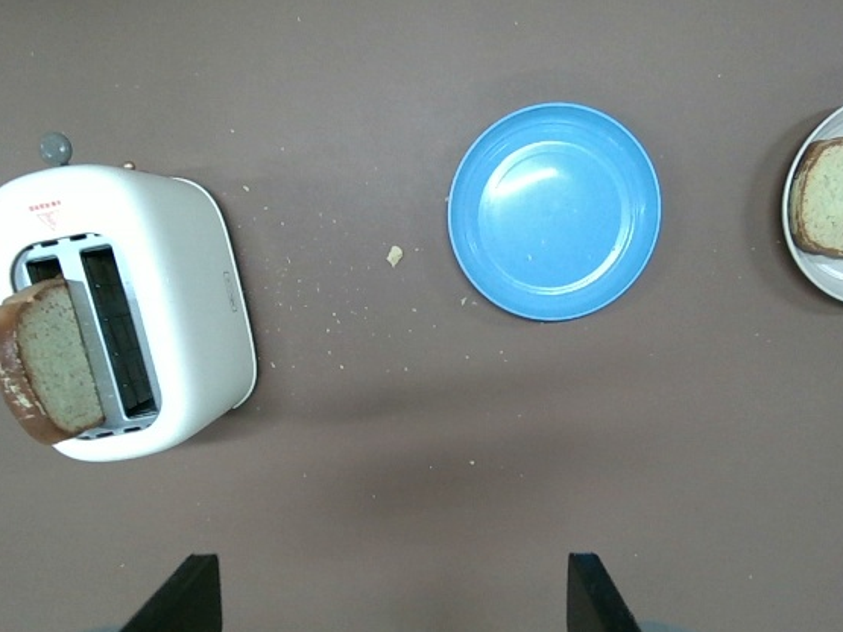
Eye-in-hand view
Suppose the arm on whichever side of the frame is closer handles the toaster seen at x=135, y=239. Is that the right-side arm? no
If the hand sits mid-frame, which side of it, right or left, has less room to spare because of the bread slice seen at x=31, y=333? left
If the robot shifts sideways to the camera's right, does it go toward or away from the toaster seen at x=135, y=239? away from
